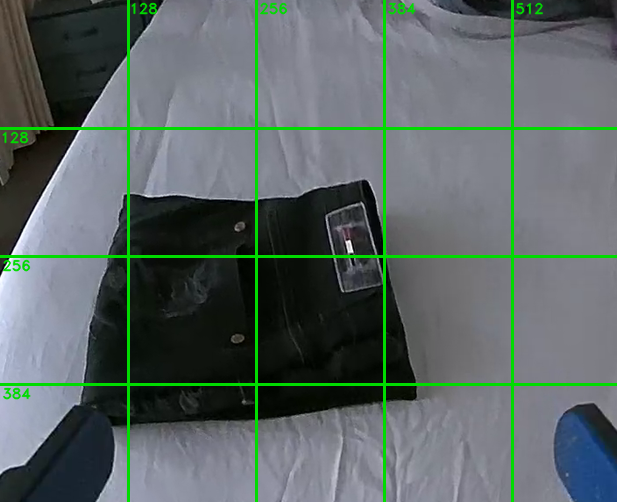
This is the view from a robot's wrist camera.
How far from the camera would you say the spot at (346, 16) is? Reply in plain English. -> Close to 1178mm.
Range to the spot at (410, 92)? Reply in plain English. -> Around 851mm.
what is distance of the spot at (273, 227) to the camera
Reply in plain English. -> Maybe 483mm.
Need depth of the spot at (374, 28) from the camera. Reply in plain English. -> That's 1111mm.
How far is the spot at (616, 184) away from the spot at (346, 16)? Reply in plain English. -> About 784mm apart.
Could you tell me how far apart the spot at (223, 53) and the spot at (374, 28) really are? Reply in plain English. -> They're about 348mm apart.
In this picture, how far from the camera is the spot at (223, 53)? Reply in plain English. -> 999mm.
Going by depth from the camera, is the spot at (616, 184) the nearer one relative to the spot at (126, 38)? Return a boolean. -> True
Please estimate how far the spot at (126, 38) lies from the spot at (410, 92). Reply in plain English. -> My estimate is 1367mm.
